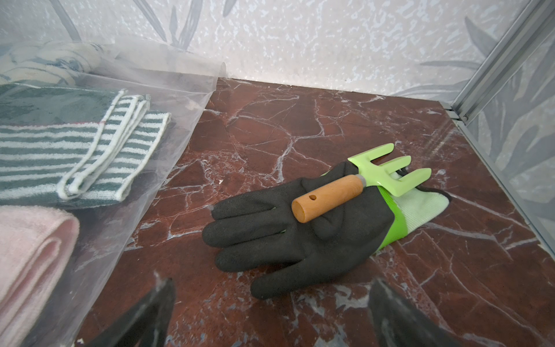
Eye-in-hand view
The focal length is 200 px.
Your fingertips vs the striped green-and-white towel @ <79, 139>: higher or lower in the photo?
lower

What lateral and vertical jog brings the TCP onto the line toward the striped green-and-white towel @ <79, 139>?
22.7 centimetres left and 2.1 centimetres up

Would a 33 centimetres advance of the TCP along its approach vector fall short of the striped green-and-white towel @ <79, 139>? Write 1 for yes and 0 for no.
0

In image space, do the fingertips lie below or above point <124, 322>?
above

